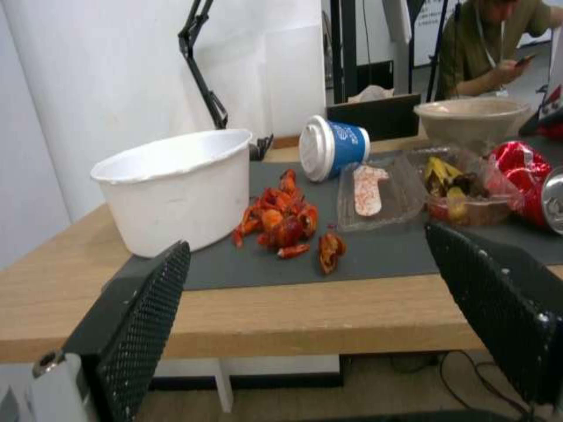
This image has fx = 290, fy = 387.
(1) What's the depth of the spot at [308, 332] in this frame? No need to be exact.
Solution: 24 cm
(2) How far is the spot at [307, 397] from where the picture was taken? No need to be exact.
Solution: 110 cm
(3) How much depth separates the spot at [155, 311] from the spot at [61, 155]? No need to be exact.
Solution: 86 cm
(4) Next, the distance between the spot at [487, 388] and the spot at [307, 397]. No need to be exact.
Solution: 65 cm
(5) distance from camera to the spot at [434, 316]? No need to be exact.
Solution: 23 cm
